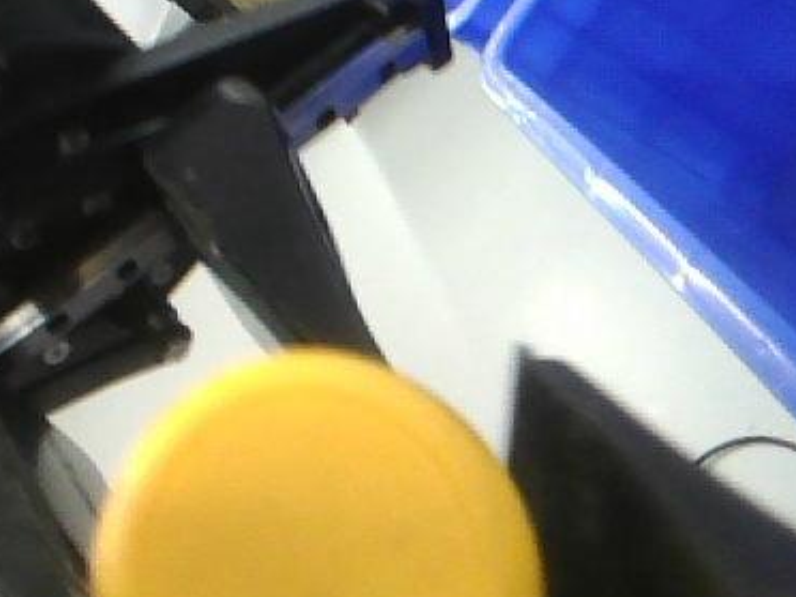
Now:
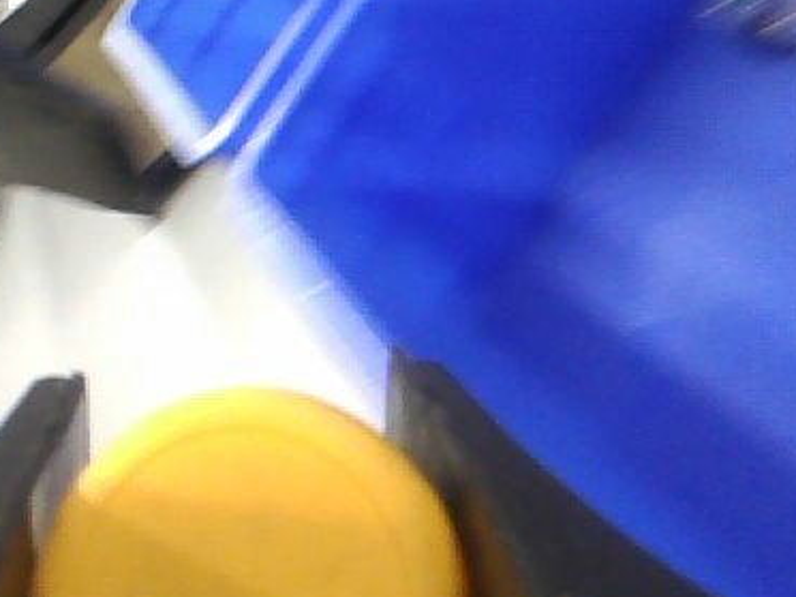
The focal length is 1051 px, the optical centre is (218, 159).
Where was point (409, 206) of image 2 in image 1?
[676, 96]
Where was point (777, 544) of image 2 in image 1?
out of view
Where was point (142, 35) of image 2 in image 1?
out of view
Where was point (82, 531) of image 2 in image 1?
moved
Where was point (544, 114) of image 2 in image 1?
out of view
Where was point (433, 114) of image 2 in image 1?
out of view
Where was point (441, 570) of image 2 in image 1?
on the gripper
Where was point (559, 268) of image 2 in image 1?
out of view
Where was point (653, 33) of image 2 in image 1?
out of view
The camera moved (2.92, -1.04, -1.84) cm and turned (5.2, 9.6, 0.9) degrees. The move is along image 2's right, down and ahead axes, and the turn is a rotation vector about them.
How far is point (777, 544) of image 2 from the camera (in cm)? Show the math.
Match in image 1: out of view, so can't triangulate
Depth by eye ≈ 37.4 cm
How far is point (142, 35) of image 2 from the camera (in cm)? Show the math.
Match in image 1: out of view, so can't triangulate
Depth by eye ≈ 90.5 cm
